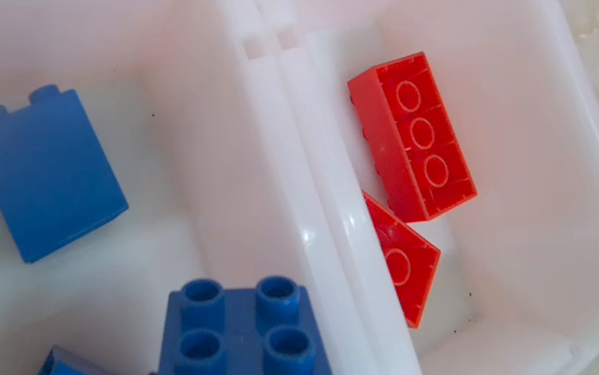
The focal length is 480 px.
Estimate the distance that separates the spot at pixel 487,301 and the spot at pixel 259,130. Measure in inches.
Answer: 6.6 inches.
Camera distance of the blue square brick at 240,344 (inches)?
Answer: 3.6 inches.
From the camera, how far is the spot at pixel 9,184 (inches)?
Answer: 5.0 inches.
